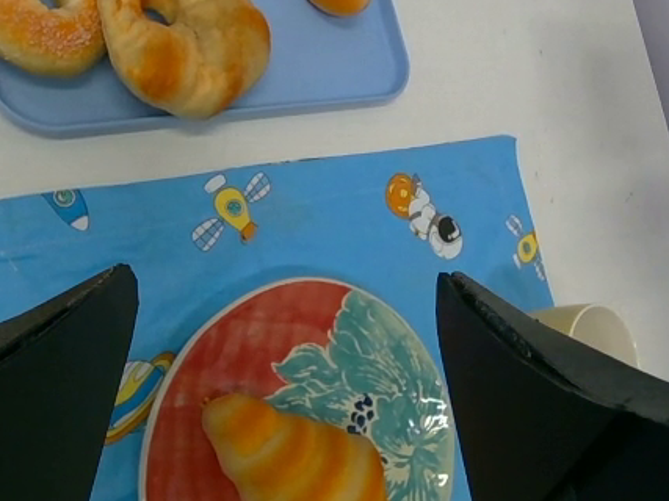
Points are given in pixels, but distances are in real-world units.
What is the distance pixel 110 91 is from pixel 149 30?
5.5cm

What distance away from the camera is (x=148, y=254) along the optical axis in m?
0.35

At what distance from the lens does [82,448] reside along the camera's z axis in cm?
11.6

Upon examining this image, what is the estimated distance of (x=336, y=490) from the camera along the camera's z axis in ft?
1.11

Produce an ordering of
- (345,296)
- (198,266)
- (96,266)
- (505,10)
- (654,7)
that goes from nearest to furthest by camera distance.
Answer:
(96,266) < (198,266) < (345,296) < (505,10) < (654,7)

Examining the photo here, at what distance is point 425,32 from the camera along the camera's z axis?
1.689ft

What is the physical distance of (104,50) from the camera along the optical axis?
1.062 ft

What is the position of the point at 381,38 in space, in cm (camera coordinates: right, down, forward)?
(3.8, -17.0, 48.2)

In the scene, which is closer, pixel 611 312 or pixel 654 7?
pixel 611 312

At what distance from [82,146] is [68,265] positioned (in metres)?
0.07

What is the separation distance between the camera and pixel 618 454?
0.07 m

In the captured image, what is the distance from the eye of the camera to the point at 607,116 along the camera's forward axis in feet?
2.15

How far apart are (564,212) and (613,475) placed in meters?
0.55

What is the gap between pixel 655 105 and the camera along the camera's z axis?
72.2cm

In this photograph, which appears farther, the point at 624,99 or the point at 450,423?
the point at 624,99

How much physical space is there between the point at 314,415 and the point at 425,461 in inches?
3.51

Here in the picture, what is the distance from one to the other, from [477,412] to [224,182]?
11.49 inches

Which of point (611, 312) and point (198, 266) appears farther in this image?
point (611, 312)

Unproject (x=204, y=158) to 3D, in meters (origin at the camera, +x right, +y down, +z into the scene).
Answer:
(-0.082, -0.058, 0.383)

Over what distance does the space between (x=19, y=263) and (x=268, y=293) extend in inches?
5.43

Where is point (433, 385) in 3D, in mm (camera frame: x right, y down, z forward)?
(67, 92, 431)

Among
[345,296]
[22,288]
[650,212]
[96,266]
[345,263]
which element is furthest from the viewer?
[650,212]

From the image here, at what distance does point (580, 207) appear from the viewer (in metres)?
0.60
